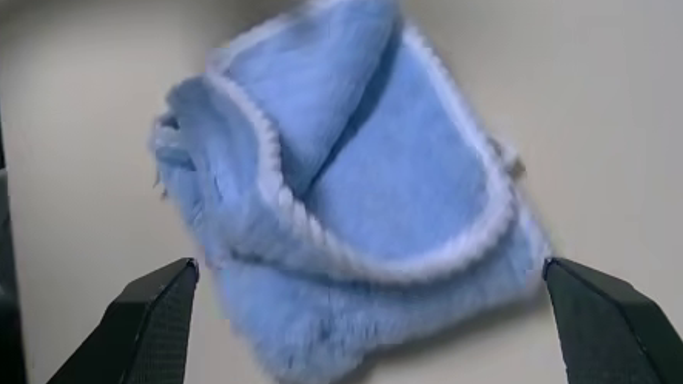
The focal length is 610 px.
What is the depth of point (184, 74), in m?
0.329
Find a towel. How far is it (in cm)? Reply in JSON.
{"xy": [356, 215], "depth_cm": 25.6}
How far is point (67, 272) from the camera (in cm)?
27.9
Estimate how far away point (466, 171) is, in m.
0.250
